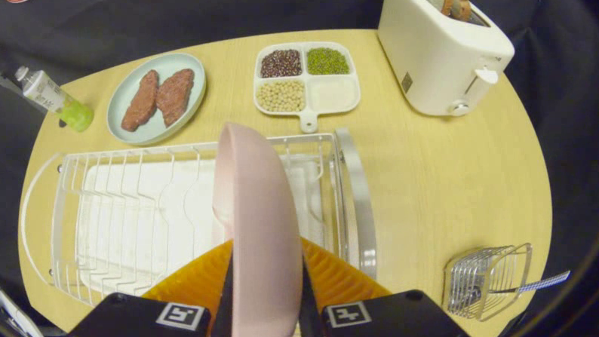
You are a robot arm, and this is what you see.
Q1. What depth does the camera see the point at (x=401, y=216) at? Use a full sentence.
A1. The distance from the camera to the point at (x=401, y=216) is 29.7 cm.

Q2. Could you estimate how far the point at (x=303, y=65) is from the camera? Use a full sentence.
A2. The distance between the lens and the point at (x=303, y=65) is 38.5 cm.

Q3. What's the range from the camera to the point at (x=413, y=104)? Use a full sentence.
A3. In camera coordinates, the point at (x=413, y=104) has a depth of 33.3 cm.

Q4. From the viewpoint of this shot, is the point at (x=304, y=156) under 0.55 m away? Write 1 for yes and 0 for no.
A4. 1

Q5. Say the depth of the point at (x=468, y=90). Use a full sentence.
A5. The point at (x=468, y=90) lies at roughly 26.0 cm from the camera.

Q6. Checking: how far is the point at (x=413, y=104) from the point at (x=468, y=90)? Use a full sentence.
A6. The direct distance between the point at (x=413, y=104) and the point at (x=468, y=90) works out to 9.6 cm.

